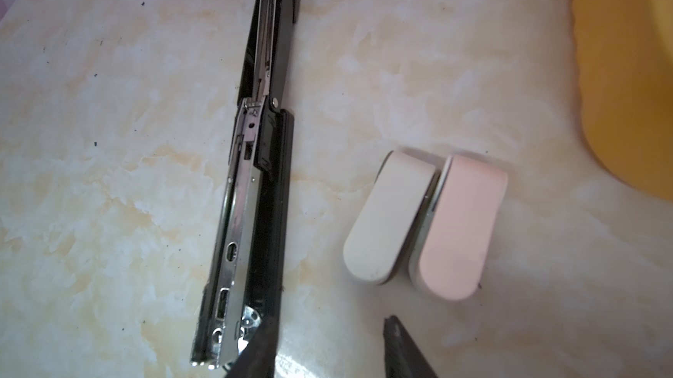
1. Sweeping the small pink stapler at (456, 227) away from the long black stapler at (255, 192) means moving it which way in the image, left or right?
right
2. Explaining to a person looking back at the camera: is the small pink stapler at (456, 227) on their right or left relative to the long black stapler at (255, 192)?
left
